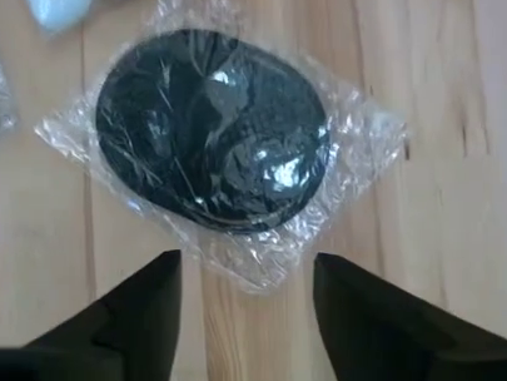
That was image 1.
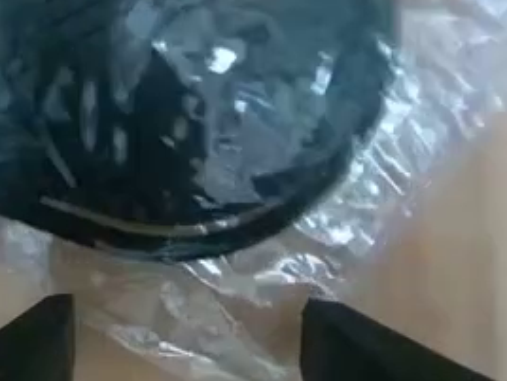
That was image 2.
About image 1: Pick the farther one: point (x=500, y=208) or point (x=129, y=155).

point (x=500, y=208)

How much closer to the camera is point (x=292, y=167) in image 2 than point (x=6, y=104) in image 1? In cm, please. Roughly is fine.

6

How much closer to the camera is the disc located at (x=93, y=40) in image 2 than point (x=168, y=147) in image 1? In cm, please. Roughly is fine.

7

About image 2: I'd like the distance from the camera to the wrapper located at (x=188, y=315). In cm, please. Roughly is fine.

10

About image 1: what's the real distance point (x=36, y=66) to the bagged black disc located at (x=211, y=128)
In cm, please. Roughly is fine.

8

